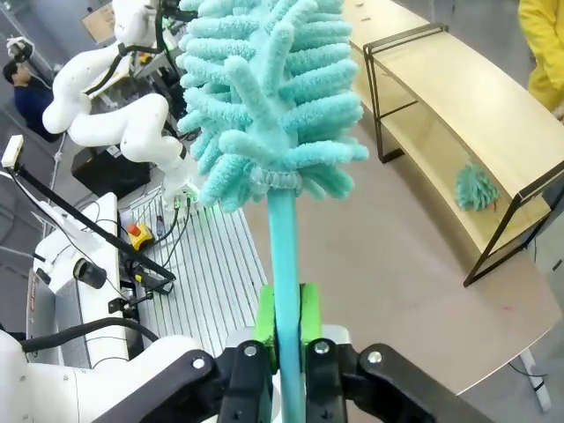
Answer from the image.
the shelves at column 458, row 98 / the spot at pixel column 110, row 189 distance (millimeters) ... 2659
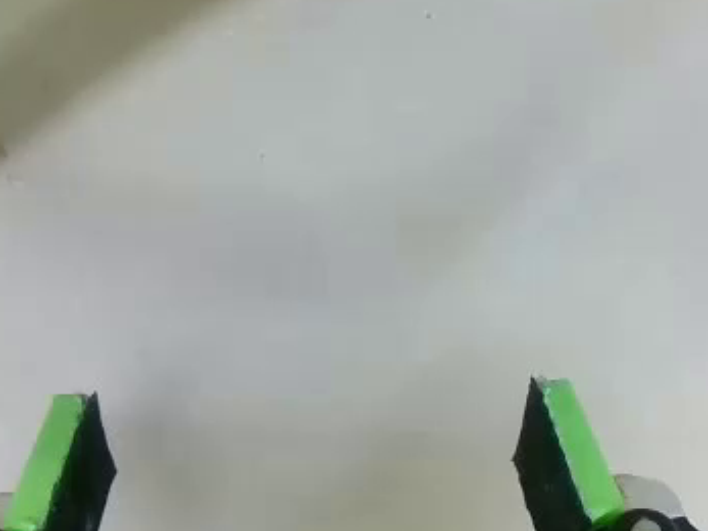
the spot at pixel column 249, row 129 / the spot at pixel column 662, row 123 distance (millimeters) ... 141
